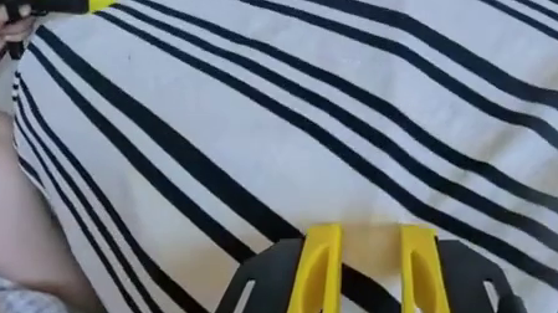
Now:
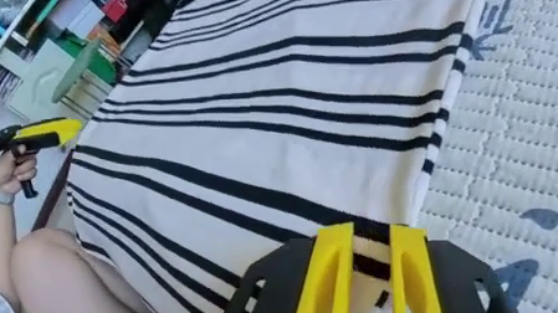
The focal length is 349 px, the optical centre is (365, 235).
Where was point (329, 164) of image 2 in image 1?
hidden
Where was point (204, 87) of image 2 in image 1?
[243, 19]
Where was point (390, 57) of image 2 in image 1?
[544, 132]
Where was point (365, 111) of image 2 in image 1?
[505, 203]
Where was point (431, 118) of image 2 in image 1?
out of view
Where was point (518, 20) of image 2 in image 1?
out of view
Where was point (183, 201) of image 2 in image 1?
[195, 220]
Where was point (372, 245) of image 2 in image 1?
out of view
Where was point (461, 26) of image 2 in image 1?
out of view
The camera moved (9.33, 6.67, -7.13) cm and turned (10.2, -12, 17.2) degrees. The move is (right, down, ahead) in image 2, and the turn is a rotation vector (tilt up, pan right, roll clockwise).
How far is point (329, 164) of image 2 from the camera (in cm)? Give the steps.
Same point in image 1: hidden, so can't triangulate
Estimated depth ≈ 20.6 cm
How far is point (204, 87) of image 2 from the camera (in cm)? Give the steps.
Same point in image 1: (243, 19)
Lens distortion: too large to triangulate
Estimated depth ≈ 32.3 cm
